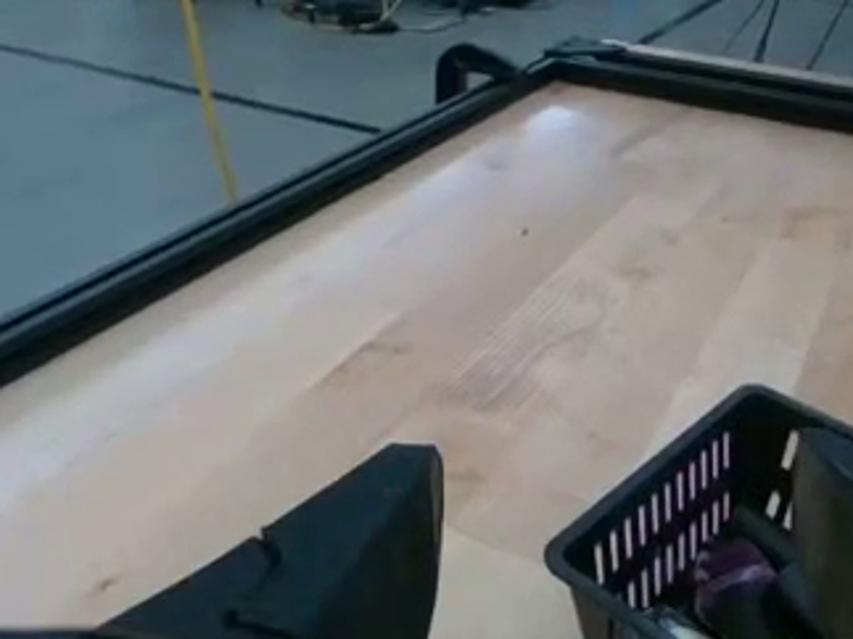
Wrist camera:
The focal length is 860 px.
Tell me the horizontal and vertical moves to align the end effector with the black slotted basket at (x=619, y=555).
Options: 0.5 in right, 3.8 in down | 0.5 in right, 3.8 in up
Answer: 0.5 in right, 3.8 in down
